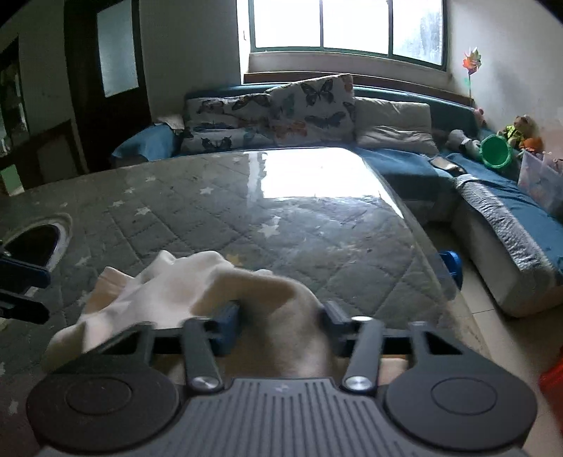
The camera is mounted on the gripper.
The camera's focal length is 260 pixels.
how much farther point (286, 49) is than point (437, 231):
2 ft
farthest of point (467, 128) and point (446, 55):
Point (446, 55)
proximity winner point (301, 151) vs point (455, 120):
Point (301, 151)
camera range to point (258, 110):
5 ft
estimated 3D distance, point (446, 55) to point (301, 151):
10 ft
